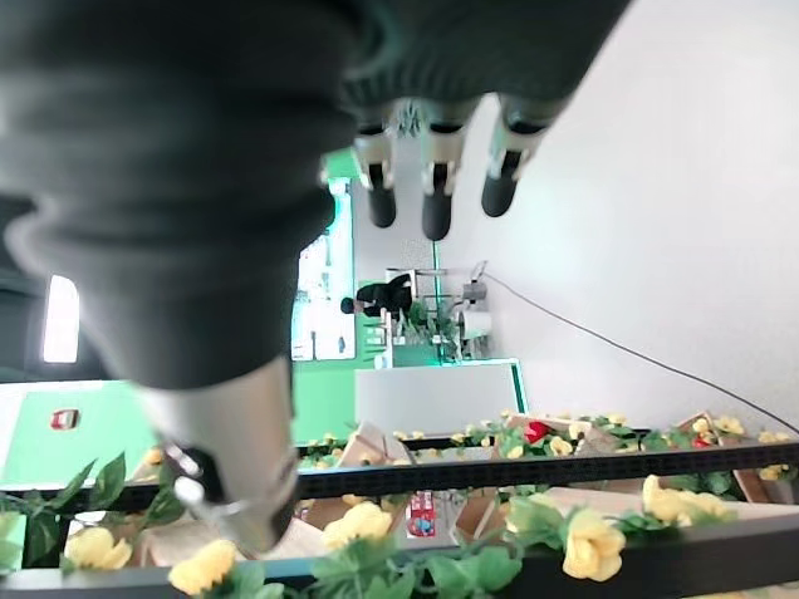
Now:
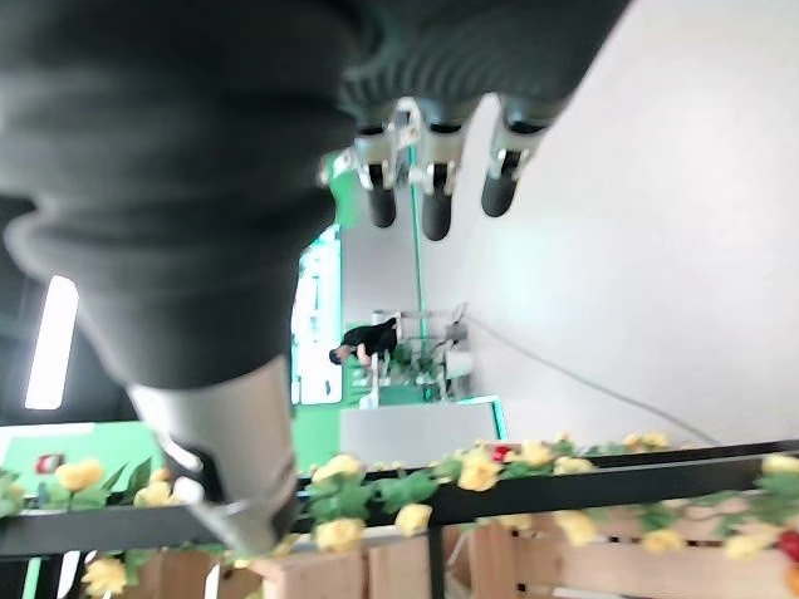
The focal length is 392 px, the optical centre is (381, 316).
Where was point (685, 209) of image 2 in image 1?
[774, 148]
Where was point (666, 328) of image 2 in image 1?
[736, 292]
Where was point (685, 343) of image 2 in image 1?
[760, 311]
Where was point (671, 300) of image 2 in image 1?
[745, 260]
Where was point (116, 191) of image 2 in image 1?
on the gripper
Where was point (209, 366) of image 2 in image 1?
on the gripper
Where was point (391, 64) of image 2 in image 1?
on the gripper
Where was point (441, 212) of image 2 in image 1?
on the gripper
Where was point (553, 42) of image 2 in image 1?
on the gripper
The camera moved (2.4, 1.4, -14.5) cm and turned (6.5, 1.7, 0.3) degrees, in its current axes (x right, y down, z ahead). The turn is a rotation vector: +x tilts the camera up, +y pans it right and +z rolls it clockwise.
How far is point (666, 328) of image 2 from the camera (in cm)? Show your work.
In image 1: (736, 292)
Lens distortion: small
With the camera's turn undone = (736, 292) rotated by (-6.5, -1.7, -0.3) degrees = (715, 335)
Shift in x = 715 - 666 = 49 px
Pixels from centre = 715 - 381 = 334 px
Depth = (focal length × move right - pixels from centre × move ahead) / shift = (392 × 2.4 - 334 × (-14.5)) / 49 = (940.8 - (-4843)) / 49 = 5783.8 / 49 = 118.0 cm
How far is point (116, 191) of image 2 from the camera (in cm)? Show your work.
In image 1: it moves with the camera, so can't triangulate
Estimated depth ≈ 5.5 cm
